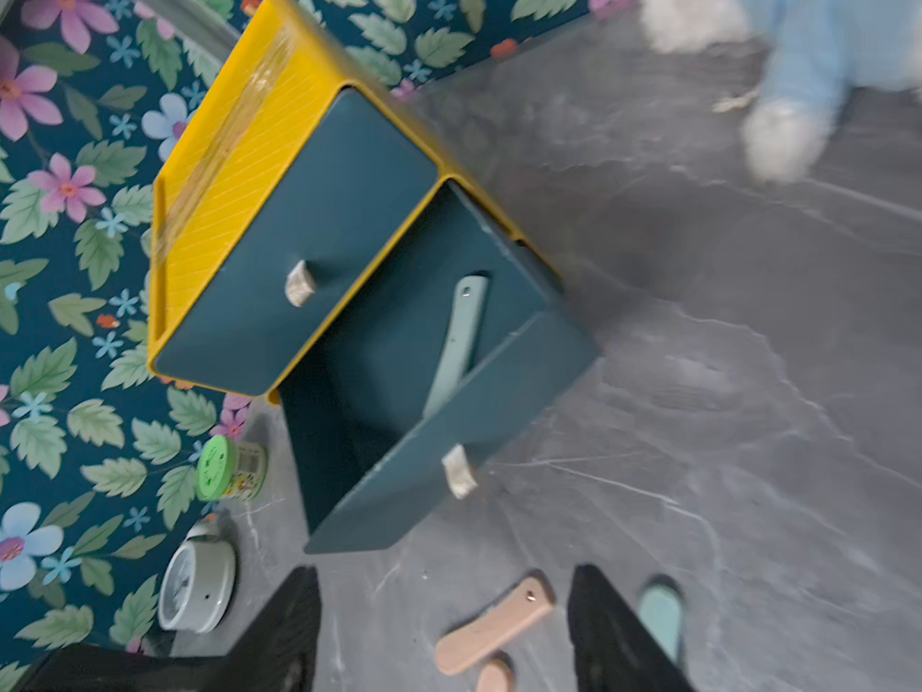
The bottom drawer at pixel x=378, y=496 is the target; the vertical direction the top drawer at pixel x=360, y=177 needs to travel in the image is down.
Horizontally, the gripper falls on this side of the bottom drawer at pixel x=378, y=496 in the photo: right
